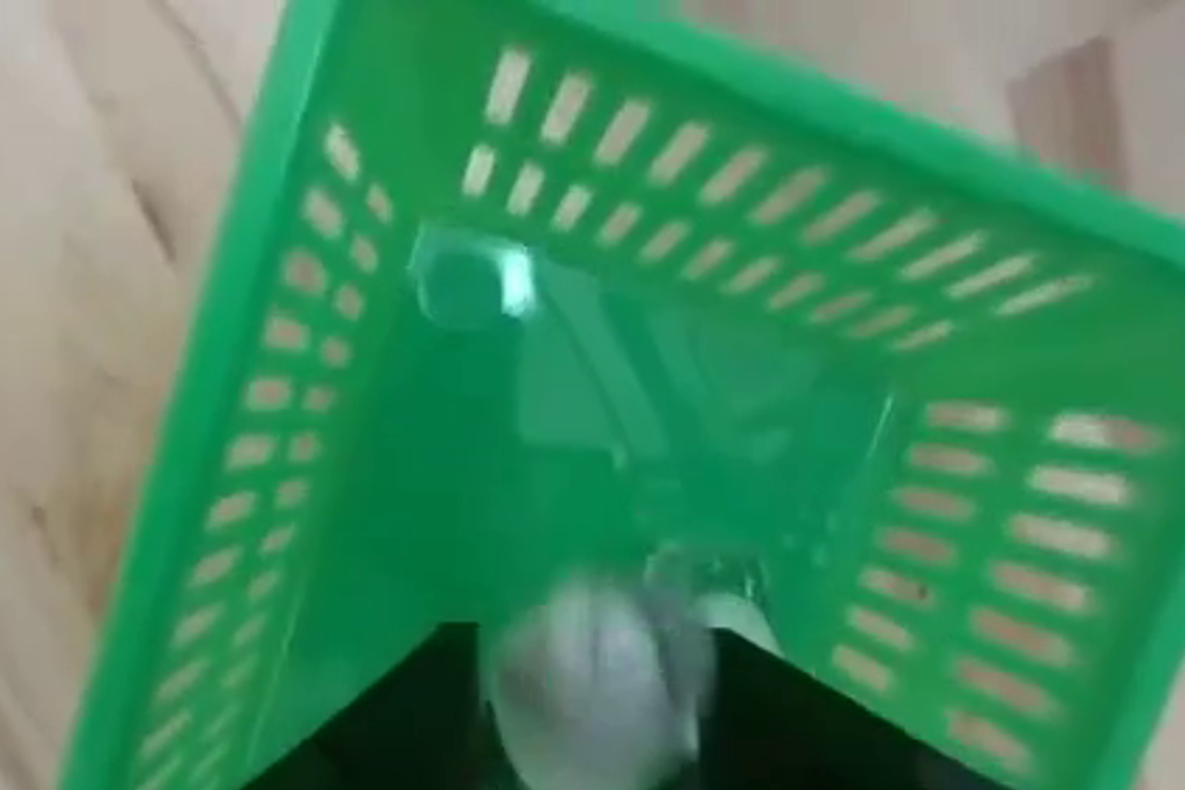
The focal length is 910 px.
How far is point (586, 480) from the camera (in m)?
0.149
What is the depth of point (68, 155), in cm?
13.7
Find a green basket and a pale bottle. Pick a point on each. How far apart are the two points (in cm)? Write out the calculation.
Green basket: pixel (281, 477), depth ~ 12.0 cm
Pale bottle: pixel (586, 704), depth ~ 9.8 cm
Difference in the image plane ~ 4.6 cm
Depth difference = 12.0 - 9.8 = 2.2 cm
Distance = sqrt(difference in the image plane**2 + depth difference**2) = sqrt(4.6**2 + 2.2**2) = 5.1 cm
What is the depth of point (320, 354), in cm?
11.9
